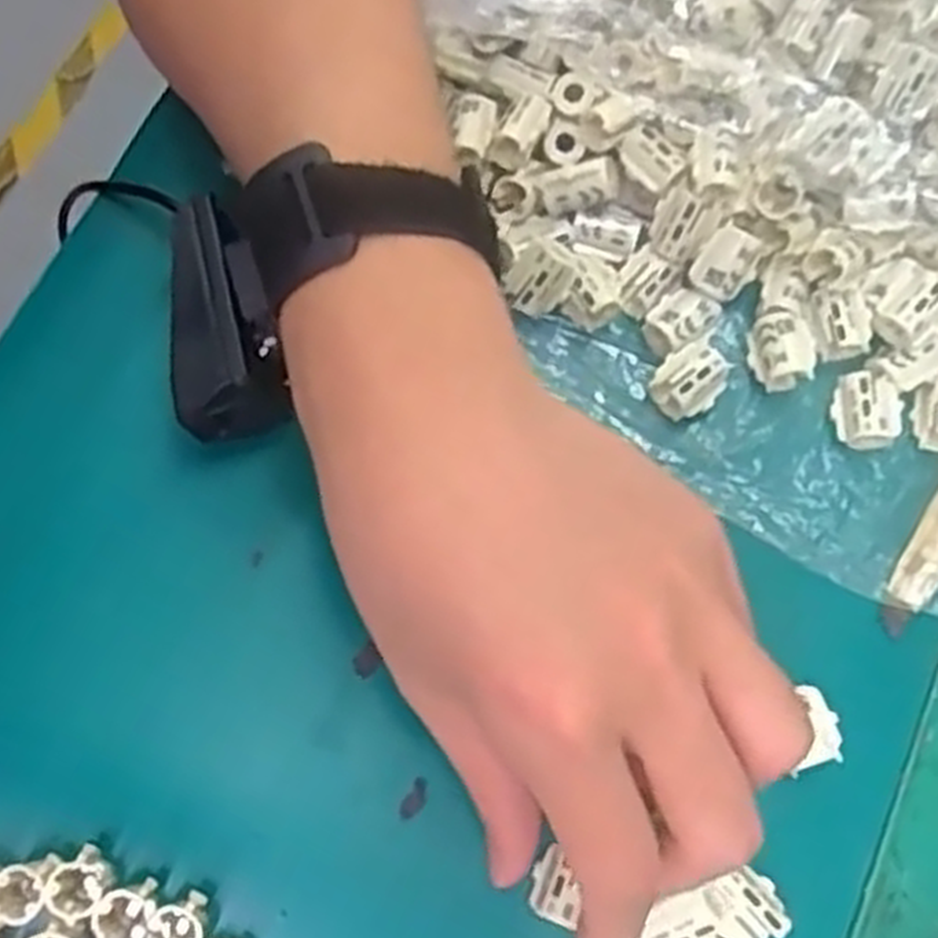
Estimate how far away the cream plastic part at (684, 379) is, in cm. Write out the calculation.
Edge pixels: (657, 407), (721, 354)
True size ~ 2.6 cm
Size in the image = sqrt((721 - 657)**2 + (407 - 354)**2) = 83 px
Focal length ~ 1100 px
Depth = focal length * true size / size in the image = 1100 * 2.6 / 83 = 34.5 cm
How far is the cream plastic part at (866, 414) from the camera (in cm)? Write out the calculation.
Edge pixels: (866, 369), (866, 450)
True size ~ 2.5 cm
Size in the image = 450 - 369 = 81 px
Depth = focal length * true size / size in the image = 1100 * 2.5 / 81 = 34.0 cm
